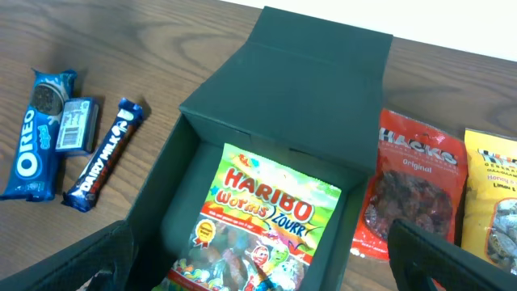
Prompt: How much reach is still needed along the approach axis to get level with the dark blue packet @ (31, 184)?
Response: 189 mm

Prompt: How much left-right adjustment before the fingers are lined up with the dark blue packet @ (31, 184)?
Response: left by 271 mm

Prompt: Quick sanity check: is the yellow packet @ (489, 238) closer than 100 mm to the end effector tips? Answer yes or no.
Response: no

Prompt: Please tell me the depth of the box @ (287, 102) as seen from the camera.
Response: 296 mm

Prompt: How far to the left or right of where the gripper is pointing is the box @ (287, 102)?
Response: right by 34 mm

